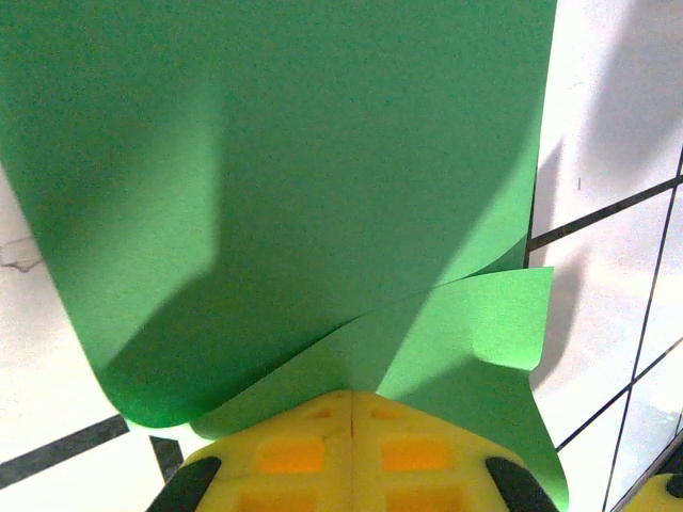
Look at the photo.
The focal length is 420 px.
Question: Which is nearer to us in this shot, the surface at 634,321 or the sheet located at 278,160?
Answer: the sheet located at 278,160

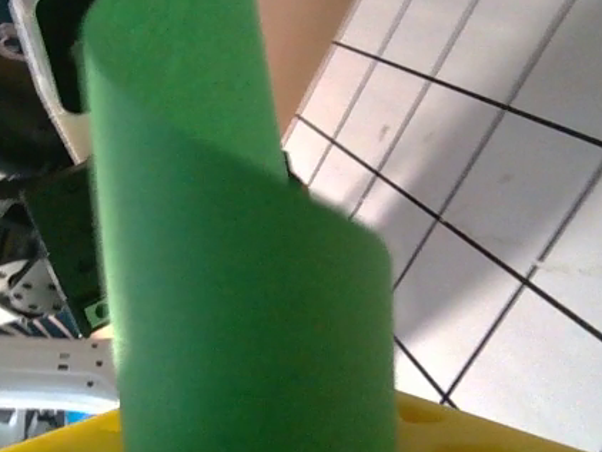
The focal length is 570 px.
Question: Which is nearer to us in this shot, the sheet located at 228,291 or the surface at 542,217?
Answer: the sheet located at 228,291

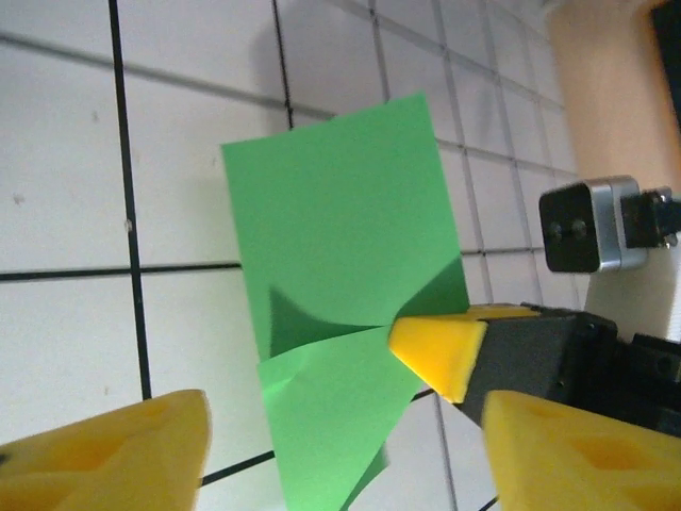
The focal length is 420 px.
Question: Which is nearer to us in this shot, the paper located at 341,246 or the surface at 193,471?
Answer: the surface at 193,471

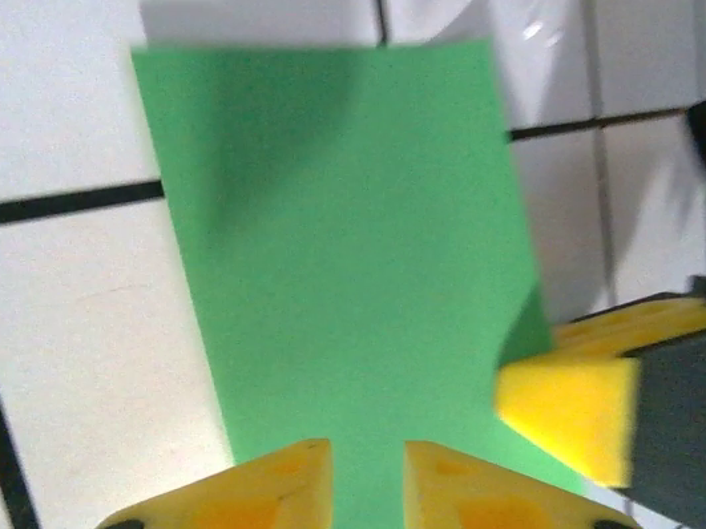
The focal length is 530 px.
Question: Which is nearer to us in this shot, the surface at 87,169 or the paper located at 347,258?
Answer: the surface at 87,169

